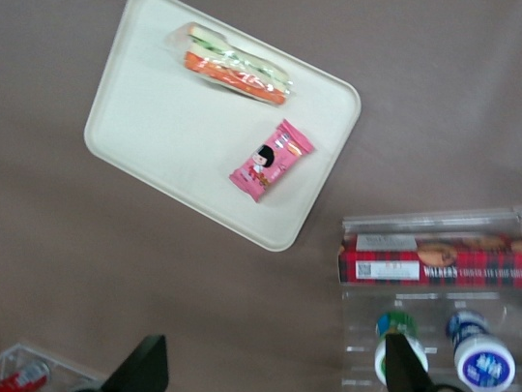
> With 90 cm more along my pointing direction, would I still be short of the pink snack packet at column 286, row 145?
No.
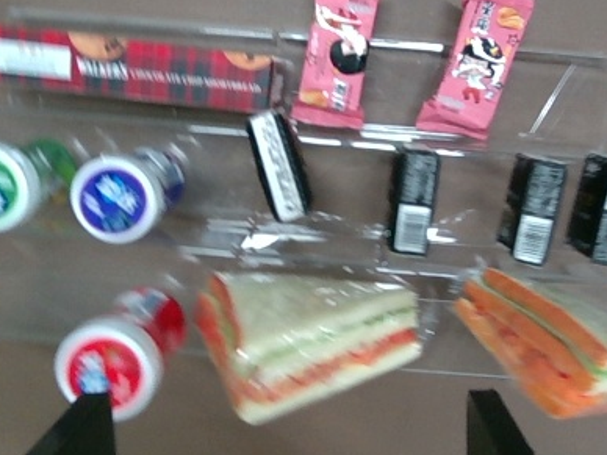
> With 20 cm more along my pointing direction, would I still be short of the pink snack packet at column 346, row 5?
Yes.
